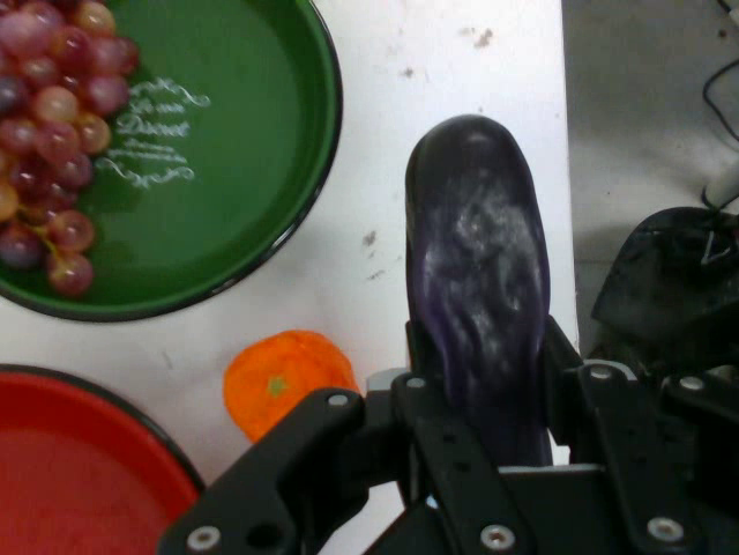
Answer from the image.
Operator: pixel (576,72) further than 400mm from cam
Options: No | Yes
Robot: Yes
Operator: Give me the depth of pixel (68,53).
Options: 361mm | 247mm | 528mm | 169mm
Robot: 361mm
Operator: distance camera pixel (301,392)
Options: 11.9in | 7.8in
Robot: 11.9in
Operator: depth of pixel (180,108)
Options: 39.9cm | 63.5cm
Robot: 39.9cm
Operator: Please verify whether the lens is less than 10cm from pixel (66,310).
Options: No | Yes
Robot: No
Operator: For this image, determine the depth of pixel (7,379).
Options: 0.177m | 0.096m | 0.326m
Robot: 0.326m
